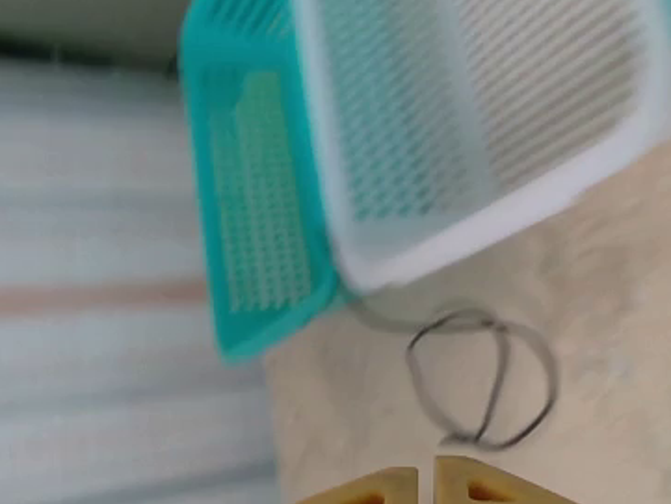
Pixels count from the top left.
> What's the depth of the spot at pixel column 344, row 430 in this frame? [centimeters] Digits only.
69.5
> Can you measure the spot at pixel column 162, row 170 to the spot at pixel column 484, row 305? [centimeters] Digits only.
57.4
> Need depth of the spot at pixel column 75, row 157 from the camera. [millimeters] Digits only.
911
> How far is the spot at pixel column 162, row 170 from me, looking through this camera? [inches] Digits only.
37.6
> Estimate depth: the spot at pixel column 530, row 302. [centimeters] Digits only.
45.5
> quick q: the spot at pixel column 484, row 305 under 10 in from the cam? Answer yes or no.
no
